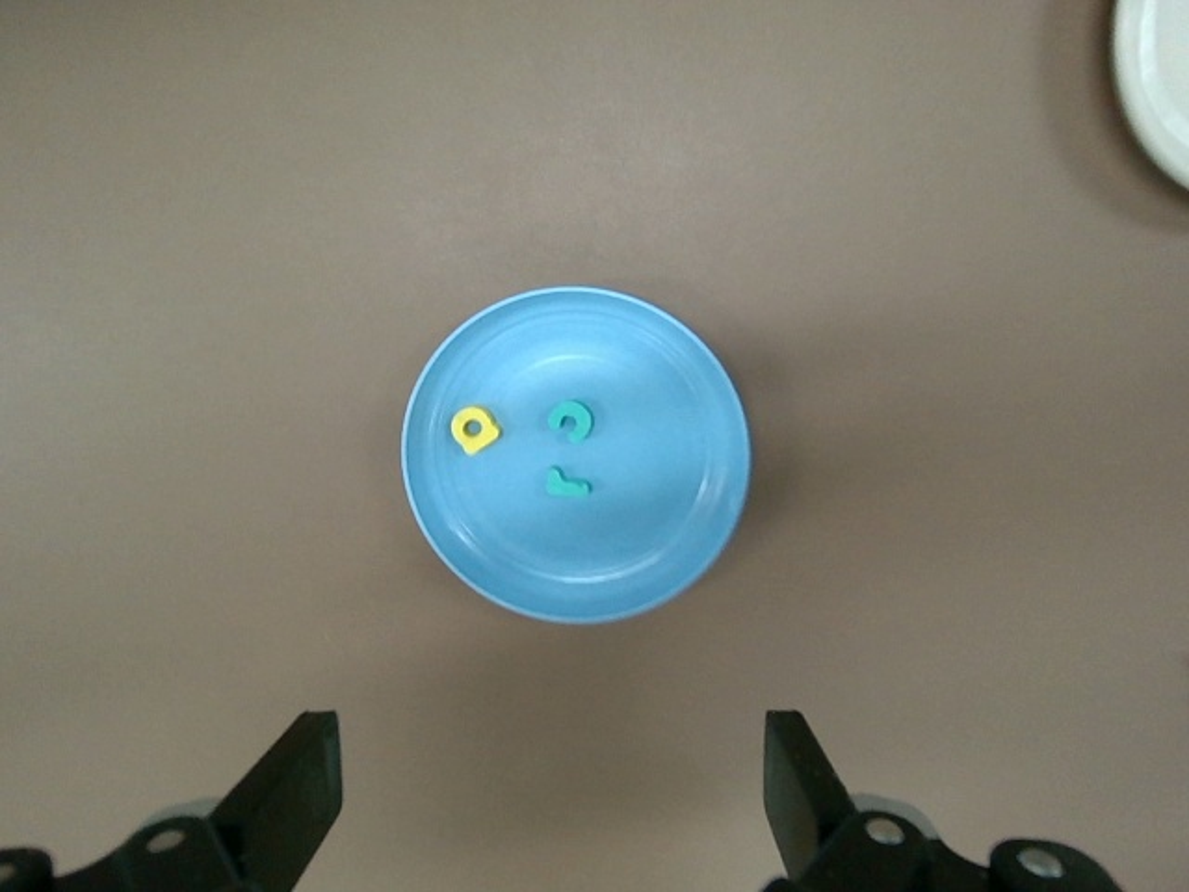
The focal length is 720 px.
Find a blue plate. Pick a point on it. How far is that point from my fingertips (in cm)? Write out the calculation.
Where the fingertips would meet: at (555, 726), depth ≈ 16.4 cm
Blue plate: at (576, 521), depth ≈ 43.6 cm
Forward = object depth − fingertip depth = 43.6 − 16.4 = 27.2 cm
Right of the fingertips ≈ -0.4 cm
Down from the fingertips ≈ -2.2 cm
Distance = √(forward² + right² + down²) = √(27.2² + (-0.4)² + (-2.2)²) = 27.3 cm
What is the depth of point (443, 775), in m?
0.489
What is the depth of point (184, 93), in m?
0.389
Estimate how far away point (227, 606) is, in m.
0.463
